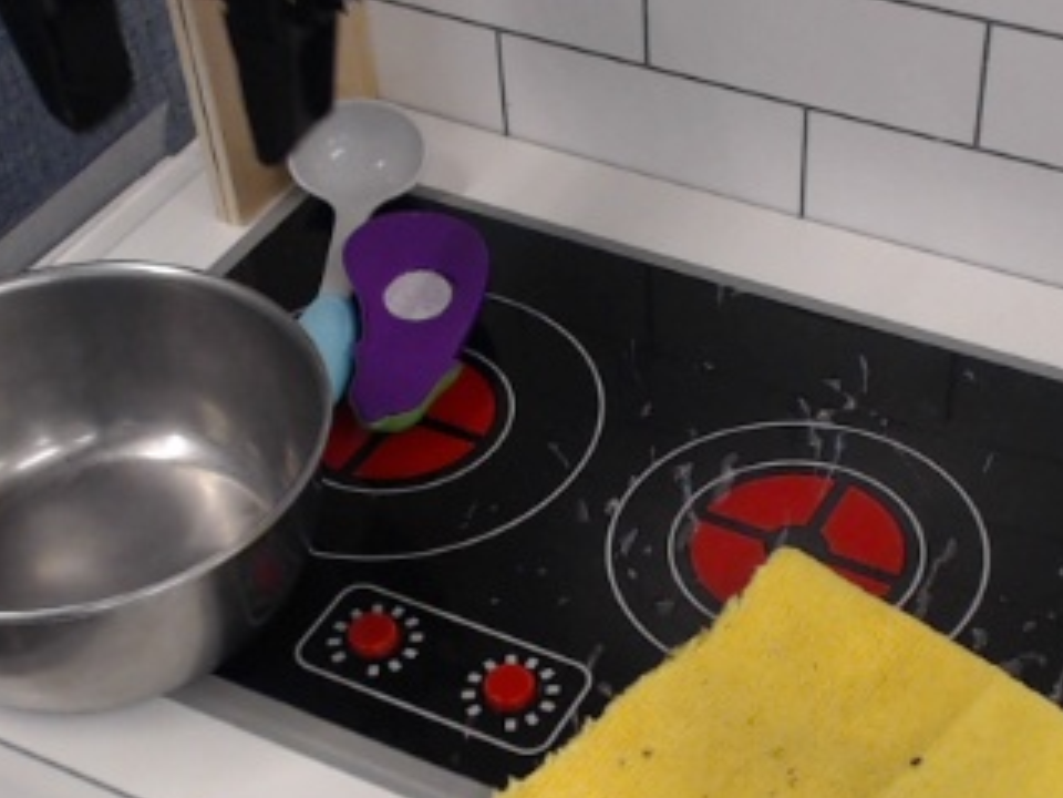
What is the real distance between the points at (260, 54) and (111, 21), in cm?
6.6
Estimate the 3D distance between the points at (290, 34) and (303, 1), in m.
0.008
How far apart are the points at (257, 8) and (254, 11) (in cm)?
0.1
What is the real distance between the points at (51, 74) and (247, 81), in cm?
5.6
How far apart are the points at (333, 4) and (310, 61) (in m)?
0.032
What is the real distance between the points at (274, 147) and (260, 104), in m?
0.012
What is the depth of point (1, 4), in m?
0.478
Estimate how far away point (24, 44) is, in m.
0.484
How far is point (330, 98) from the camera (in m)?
0.490
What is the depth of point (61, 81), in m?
0.488
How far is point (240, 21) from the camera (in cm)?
45.5
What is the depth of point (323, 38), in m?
0.480
